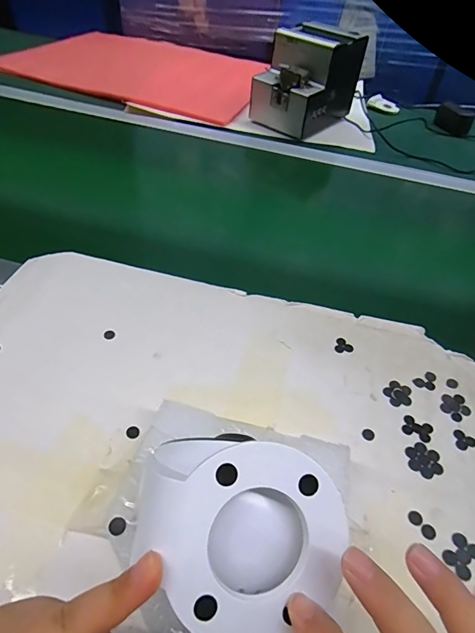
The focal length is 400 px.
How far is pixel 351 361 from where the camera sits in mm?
398

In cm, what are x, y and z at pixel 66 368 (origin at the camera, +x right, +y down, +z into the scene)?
(-15.7, 4.8, 36.7)

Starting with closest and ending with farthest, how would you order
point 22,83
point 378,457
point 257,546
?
point 257,546
point 378,457
point 22,83

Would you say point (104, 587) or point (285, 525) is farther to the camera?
point (285, 525)

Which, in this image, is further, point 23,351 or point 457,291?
point 457,291

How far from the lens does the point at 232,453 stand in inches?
7.20

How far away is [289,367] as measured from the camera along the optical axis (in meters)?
0.384

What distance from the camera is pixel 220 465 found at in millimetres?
181

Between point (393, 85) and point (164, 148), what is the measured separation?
1.972ft

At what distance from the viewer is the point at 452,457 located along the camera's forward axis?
33.8 cm

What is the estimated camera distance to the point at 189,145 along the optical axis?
109.4 centimetres

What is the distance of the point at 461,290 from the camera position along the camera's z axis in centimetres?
132.8

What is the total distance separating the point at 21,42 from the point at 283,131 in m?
0.702

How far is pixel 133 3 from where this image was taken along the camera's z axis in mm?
1003

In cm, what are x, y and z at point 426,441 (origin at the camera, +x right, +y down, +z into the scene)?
(16.3, 10.8, 34.6)

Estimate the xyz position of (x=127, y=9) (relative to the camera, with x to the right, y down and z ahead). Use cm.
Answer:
(-27.9, -78.2, 101.7)

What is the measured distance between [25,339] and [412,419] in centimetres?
36.6

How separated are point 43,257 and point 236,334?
0.240 metres

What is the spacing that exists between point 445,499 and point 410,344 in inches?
5.97

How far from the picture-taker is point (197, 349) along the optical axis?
39.2 centimetres

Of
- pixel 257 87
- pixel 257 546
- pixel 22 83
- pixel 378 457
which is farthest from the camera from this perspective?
pixel 22 83

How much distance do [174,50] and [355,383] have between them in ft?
3.377

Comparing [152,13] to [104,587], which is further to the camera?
[152,13]
